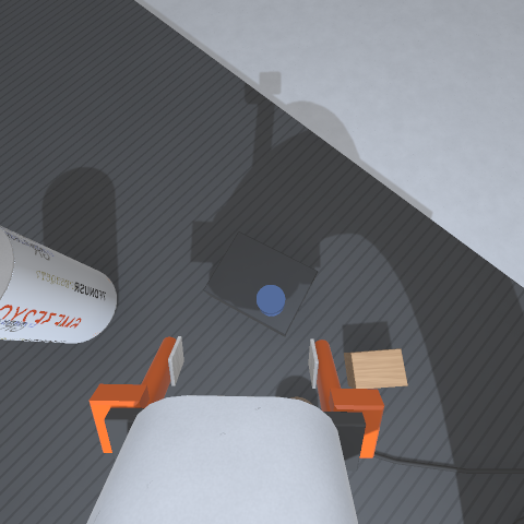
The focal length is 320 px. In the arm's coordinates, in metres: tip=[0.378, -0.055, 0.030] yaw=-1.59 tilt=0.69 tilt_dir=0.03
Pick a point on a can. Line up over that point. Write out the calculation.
Can: at (6, 287)
Going straight down, the gripper lands at: (259, 351)
Gap right in the image ≈ -0.128 m
Gap up in the image ≈ 0.031 m
Image right, in the arm's axes = (cos(yaw), sin(yaw)) = (cos(-1.59), sin(-1.59)) = (-0.019, -1.000)
Image up, in the arm's axes = (-sin(yaw), cos(yaw)) = (1.000, -0.019)
Move = gap right · image right + gap up · image up = -0.128 · (-0.019, -1.000) + 0.031 · (1.000, -0.019) = (0.033, 0.127) m
Goal = tip + move = (0.378, -0.055) + (0.033, 0.127) = (0.411, 0.072) m
Length of the move = √(0.033² + 0.127²) = 0.131 m
Already lined up (within 0.02 m)? 0.131 ≥ 0.02, so no
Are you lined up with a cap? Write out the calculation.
Cap: at (271, 300)
Going straight down, the gripper lands at: (259, 351)
Gap right in the image ≈ 0.010 m
Gap up in the image ≈ 0.036 m
Image right, in the arm's axes = (cos(yaw), sin(yaw)) = (cos(-1.59), sin(-1.59)) = (-0.019, -1.000)
Image up, in the arm's axes = (-sin(yaw), cos(yaw)) = (1.000, -0.019)
Move = gap right · image right + gap up · image up = 0.010 · (-0.019, -1.000) + 0.036 · (1.000, -0.019) = (0.036, -0.011) m
Goal = tip + move = (0.378, -0.055) + (0.036, -0.011) = (0.414, -0.066) m
Length of the move = √(0.036² + (-0.011)²) = 0.038 m
Lined up (within 0.02 m)? 0.038 ≥ 0.02, so no
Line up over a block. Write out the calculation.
Block: at (376, 369)
Going straight down, the gripper lands at: (259, 351)
Gap right in the image ≈ 0.087 m
Gap up in the image ≈ -0.011 m
Image right, in the arm's axes = (cos(yaw), sin(yaw)) = (cos(-1.59), sin(-1.59)) = (-0.019, -1.000)
Image up, in the arm's axes = (-sin(yaw), cos(yaw)) = (1.000, -0.019)
Move = gap right · image right + gap up · image up = 0.087 · (-0.019, -1.000) + (-0.011) · (1.000, -0.019) = (-0.013, -0.087) m
Goal = tip + move = (0.378, -0.055) + (-0.013, -0.087) = (0.365, -0.142) m
Length of the move = √((-0.013)² + (-0.087)²) = 0.088 m
Already lined up (within 0.02 m)? 0.088 ≥ 0.02, so no
